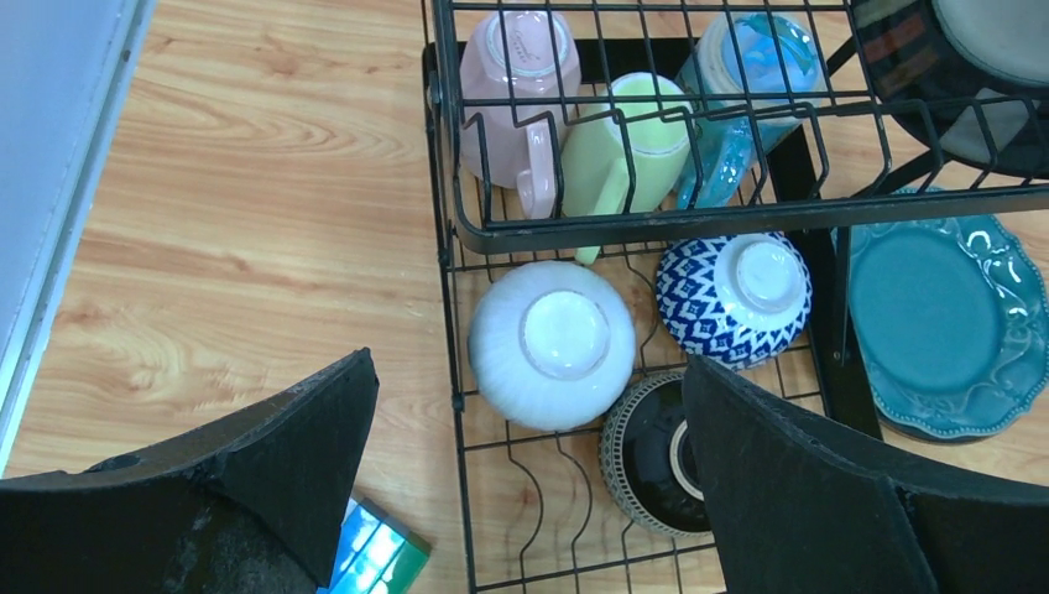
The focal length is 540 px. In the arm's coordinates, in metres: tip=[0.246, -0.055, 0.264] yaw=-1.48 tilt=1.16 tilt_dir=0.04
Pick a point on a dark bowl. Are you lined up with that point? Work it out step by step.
Dark bowl: pixel (643, 452)
Going straight down, the gripper lands at: (485, 415)
Error right in the image ≈ 0.096 m
Error up in the image ≈ -0.025 m
Image right, in the arm's axes = (cos(yaw), sin(yaw)) = (cos(-1.48), sin(-1.48)) = (0.091, -0.996)
Image up, in the arm's axes = (-sin(yaw), cos(yaw)) = (0.996, 0.091)
Move = error right * image right + error up * image up = 0.096 * (0.091, -0.996) + (-0.025) * (0.996, 0.091) = (-0.016, -0.098) m
Goal = tip + move = (0.246, -0.055) + (-0.016, -0.098) = (0.230, -0.153) m
Length of the move = sqrt((-0.016)^2 + (-0.098)^2) = 0.099 m
Lined up (within 0.02 m)? 0.099 >= 0.02, so no
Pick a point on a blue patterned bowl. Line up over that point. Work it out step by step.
Blue patterned bowl: pixel (732, 297)
Going straight down, the gripper lands at: (485, 415)
Error right in the image ≈ 0.159 m
Error up in the image ≈ 0.076 m
Image right, in the arm's axes = (cos(yaw), sin(yaw)) = (cos(-1.48), sin(-1.48)) = (0.091, -0.996)
Image up, in the arm's axes = (-sin(yaw), cos(yaw)) = (0.996, 0.091)
Move = error right * image right + error up * image up = 0.159 * (0.091, -0.996) + 0.076 * (0.996, 0.091) = (0.090, -0.151) m
Goal = tip + move = (0.246, -0.055) + (0.090, -0.151) = (0.336, -0.206) m
Length of the move = sqrt(0.090^2 + (-0.151)^2) = 0.176 m
Lined up before moving (within 0.02 m)? 0.176 >= 0.02, so no
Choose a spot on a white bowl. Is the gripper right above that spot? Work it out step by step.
White bowl: pixel (554, 342)
Going straight down, the gripper lands at: (485, 415)
Error right in the image ≈ 0.036 m
Error up in the image ≈ 0.038 m
Image right, in the arm's axes = (cos(yaw), sin(yaw)) = (cos(-1.48), sin(-1.48)) = (0.091, -0.996)
Image up, in the arm's axes = (-sin(yaw), cos(yaw)) = (0.996, 0.091)
Move = error right * image right + error up * image up = 0.036 * (0.091, -0.996) + 0.038 * (0.996, 0.091) = (0.041, -0.032) m
Goal = tip + move = (0.246, -0.055) + (0.041, -0.032) = (0.287, -0.087) m
Length of the move = sqrt(0.041^2 + (-0.032)^2) = 0.052 m
Lined up (within 0.02 m)? 0.052 >= 0.02, so no
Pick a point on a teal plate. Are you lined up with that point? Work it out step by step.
Teal plate: pixel (946, 329)
Going straight down, the gripper lands at: (485, 415)
Error right in the image ≈ 0.376 m
Error up in the image ≈ 0.074 m
Image right, in the arm's axes = (cos(yaw), sin(yaw)) = (cos(-1.48), sin(-1.48)) = (0.091, -0.996)
Image up, in the arm's axes = (-sin(yaw), cos(yaw)) = (0.996, 0.091)
Move = error right * image right + error up * image up = 0.376 * (0.091, -0.996) + 0.074 * (0.996, 0.091) = (0.108, -0.368) m
Goal = tip + move = (0.246, -0.055) + (0.108, -0.368) = (0.354, -0.423) m
Length of the move = sqrt(0.108^2 + (-0.368)^2) = 0.384 m
Lined up (within 0.02 m)? 0.384 >= 0.02, so no
